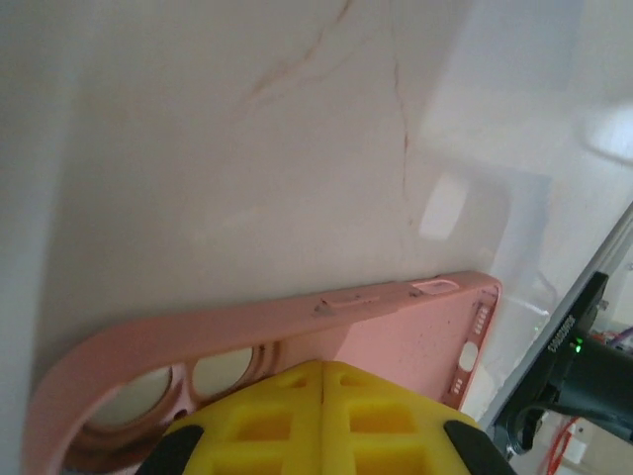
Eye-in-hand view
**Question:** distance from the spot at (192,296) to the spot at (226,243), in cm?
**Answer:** 1.1 centimeters

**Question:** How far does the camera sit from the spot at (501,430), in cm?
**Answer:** 28.3 centimeters

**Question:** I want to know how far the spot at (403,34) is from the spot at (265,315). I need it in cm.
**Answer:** 6.3 centimeters

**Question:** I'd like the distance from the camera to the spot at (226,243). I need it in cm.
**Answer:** 6.7 centimeters

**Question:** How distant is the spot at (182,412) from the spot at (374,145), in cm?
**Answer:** 6.5 centimeters

